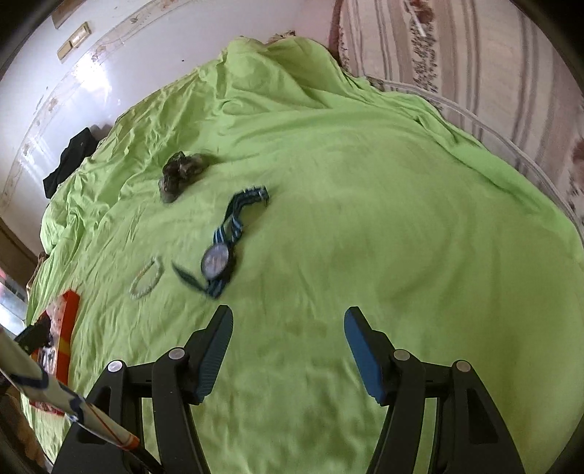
The spot at x=403, y=129 is how far from the camera?
a) 29.2 inches
b) 9.1 inches
c) 16.3 inches

b

Is the spot at x=230, y=372 farther from the camera than the spot at x=264, y=150, or is it the other way around?
a) the spot at x=230, y=372
b) the spot at x=264, y=150

b

Depth reading at the spot at x=311, y=68?
a) 53.0 inches
b) 13.5 inches
c) 105.0 inches
d) 26.7 inches

b

Calculate the distance from the spot at x=403, y=129 to the spot at x=230, y=372.
a) 8.0 inches
b) 12.9 inches
c) 20.8 inches
d) 33.6 inches

b

Depth estimate for the spot at x=441, y=282, please.
a) 5.3 inches
b) 10.9 inches

a

Is the distance from the camera to the spot at x=198, y=345 smaller than the distance from the camera to the spot at x=326, y=441?
a) Yes
b) No

a

How far off is the spot at x=264, y=150 from the spot at x=441, y=282?
a) 6.3 inches
b) 11.2 inches

b

How far apart are the spot at x=198, y=345 and the spot at x=311, y=68 in real space, point to point?
a) 33.7 inches
b) 19.5 inches

b

